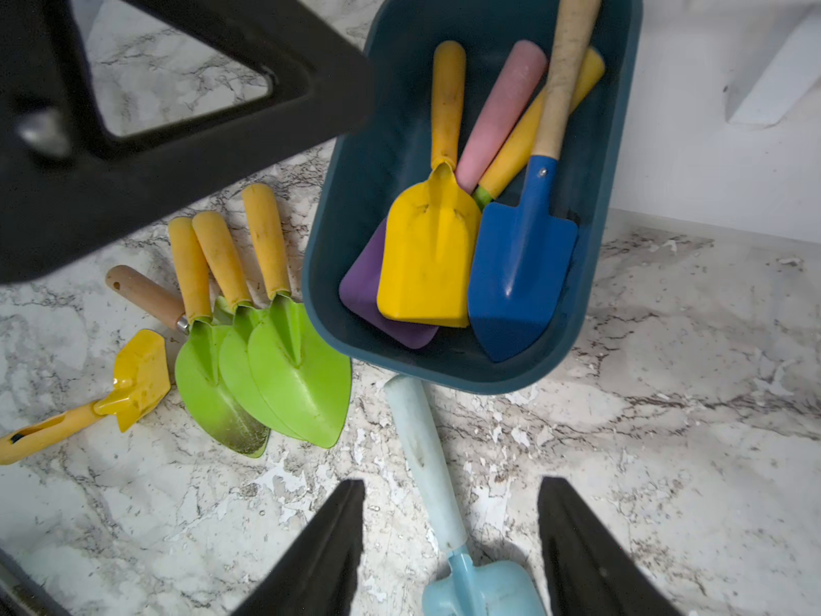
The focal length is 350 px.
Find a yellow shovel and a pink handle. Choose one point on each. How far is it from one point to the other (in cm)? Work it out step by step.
Yellow shovel: pixel (435, 214), depth ~ 22.3 cm
Pink handle: pixel (524, 67), depth ~ 21.7 cm
Gap in the image plane ~ 10.2 cm
Depth gap = 22.3 - 21.7 = 0.6 cm
Total distance = sqrt(gap in the image plane**2 + depth gap**2) = sqrt(10.2**2 + 0.6**2) = 10.2 cm
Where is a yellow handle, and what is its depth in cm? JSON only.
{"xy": [448, 54], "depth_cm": 25.2}
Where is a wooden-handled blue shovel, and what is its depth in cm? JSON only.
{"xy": [524, 249], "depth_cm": 21.7}
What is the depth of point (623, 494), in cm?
20.2
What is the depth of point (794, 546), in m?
0.18
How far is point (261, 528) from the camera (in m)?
0.26
